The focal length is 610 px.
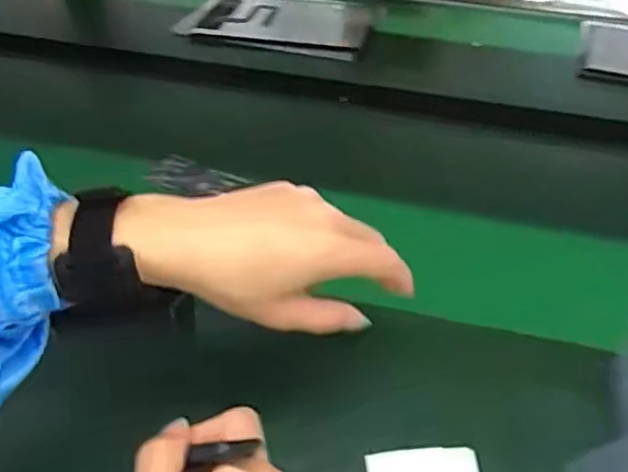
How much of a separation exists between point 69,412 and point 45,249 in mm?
204

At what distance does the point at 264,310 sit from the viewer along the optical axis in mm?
325

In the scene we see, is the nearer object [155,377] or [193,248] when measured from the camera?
[193,248]

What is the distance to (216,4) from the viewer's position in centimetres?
92.9

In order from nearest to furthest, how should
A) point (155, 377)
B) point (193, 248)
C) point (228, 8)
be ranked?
point (193, 248) < point (155, 377) < point (228, 8)

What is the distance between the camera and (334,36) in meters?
0.826

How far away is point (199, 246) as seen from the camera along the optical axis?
0.310 metres

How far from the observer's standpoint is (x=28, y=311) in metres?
0.309

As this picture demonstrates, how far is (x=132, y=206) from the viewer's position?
1.043 ft

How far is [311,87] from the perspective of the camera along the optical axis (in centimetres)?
75.9

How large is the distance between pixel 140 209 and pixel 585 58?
686 millimetres

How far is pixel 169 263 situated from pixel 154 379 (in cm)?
18.8

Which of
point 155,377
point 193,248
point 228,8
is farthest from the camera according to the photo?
point 228,8

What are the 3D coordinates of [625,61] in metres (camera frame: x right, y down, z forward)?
(0.418, -0.235, 0.765)

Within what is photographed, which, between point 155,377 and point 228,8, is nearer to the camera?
point 155,377

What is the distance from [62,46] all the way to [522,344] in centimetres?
72.9

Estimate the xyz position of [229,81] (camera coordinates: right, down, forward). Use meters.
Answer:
(-0.107, -0.203, 0.789)

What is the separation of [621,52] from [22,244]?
2.600 feet

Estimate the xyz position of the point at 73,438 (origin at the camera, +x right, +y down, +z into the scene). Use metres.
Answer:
(-0.166, 0.139, 0.456)

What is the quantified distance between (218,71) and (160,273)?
54.1 cm

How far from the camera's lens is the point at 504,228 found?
21.16 inches

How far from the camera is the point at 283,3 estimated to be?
0.925 meters
